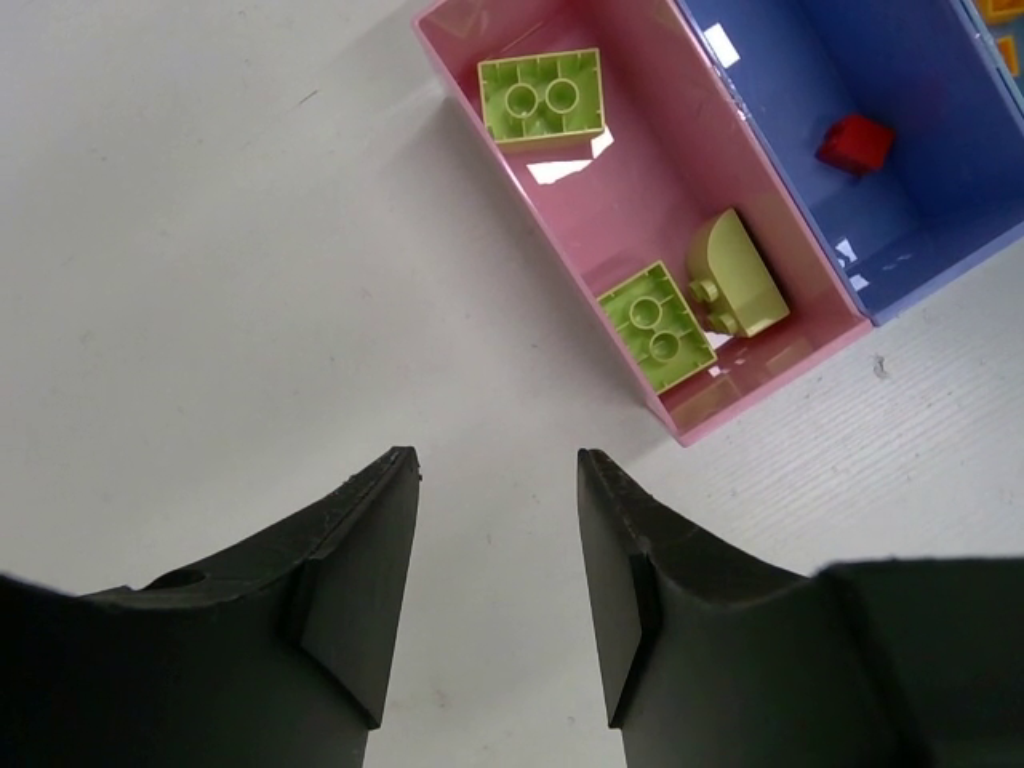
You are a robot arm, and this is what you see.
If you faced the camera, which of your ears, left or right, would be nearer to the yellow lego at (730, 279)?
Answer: Left.
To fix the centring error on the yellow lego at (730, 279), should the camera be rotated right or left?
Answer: Right.
